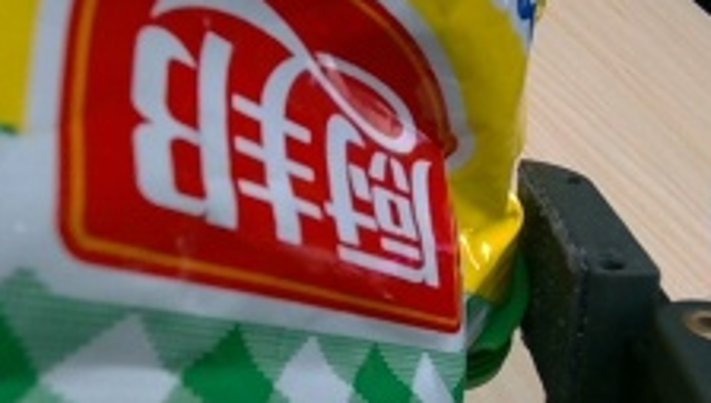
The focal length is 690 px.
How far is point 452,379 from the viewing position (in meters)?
0.072

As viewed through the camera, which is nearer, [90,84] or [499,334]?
[90,84]

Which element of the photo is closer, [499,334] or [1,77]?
[1,77]

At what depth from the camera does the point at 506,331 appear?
3.63 inches

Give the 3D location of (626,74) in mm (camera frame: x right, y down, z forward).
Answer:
(161, -75, 397)

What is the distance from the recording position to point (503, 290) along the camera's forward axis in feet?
0.304

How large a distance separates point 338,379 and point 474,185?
3.2 centimetres

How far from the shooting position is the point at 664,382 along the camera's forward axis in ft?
0.230

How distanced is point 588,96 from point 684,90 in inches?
3.49

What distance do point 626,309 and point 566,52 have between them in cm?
33.6

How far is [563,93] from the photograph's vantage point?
357 mm

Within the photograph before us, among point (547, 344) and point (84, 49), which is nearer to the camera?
point (84, 49)

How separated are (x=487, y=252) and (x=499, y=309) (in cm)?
1.1

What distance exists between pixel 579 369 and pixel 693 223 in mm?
280

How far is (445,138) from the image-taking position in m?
0.077

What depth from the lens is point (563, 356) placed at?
0.270ft

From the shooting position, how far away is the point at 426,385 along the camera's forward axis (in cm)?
6.9

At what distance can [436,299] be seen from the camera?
0.229 feet

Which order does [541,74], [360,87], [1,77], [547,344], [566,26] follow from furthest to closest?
[566,26] → [541,74] → [547,344] → [360,87] → [1,77]

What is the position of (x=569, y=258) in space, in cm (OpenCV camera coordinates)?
(2.5, 0.7, 8.0)

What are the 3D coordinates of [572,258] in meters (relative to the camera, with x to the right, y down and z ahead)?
(0.026, 0.007, 0.080)

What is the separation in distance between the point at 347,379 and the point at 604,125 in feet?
1.059

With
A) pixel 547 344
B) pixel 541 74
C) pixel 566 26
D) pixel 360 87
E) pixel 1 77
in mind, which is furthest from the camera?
pixel 566 26
